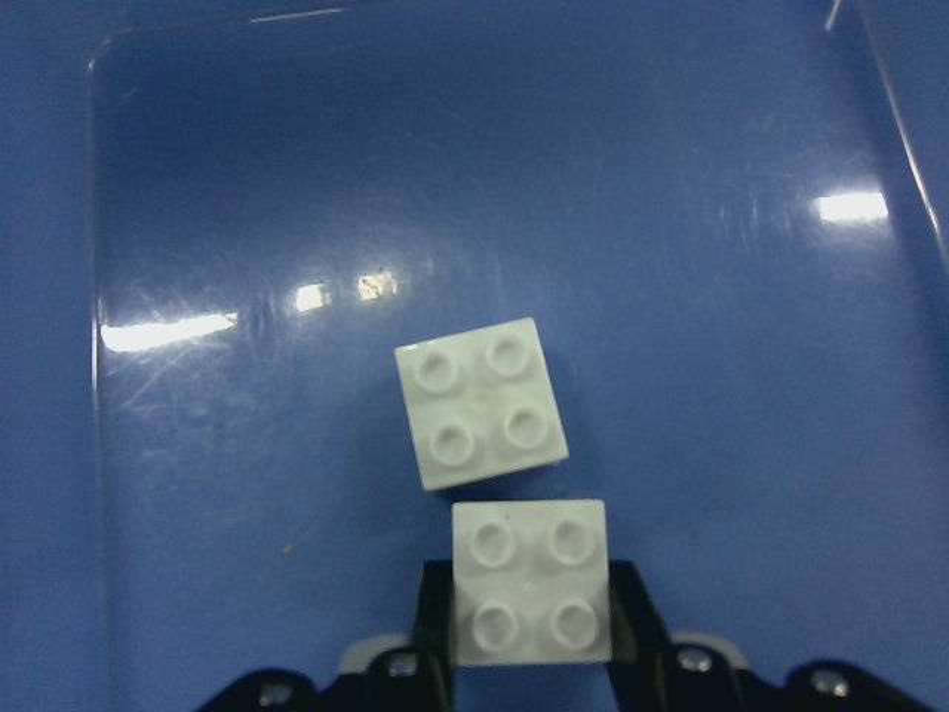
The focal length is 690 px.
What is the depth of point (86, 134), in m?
0.18
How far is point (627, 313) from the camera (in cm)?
17.3
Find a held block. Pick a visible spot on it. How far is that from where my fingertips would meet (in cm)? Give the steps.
Where the fingertips would meet: at (530, 609), depth ≈ 16.0 cm
Held block: at (530, 583), depth ≈ 14.1 cm
Forward = object depth − fingertip depth = 14.1 − 16.0 = -1.9 cm
Right of the fingertips ≈ -0.1 cm
Down from the fingertips ≈ -1.2 cm
Total distance = √(forward² + right² + down²) = √((-1.9)² + (-0.1)² + (-1.2)²) = 2.2 cm
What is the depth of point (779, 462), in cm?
16.4
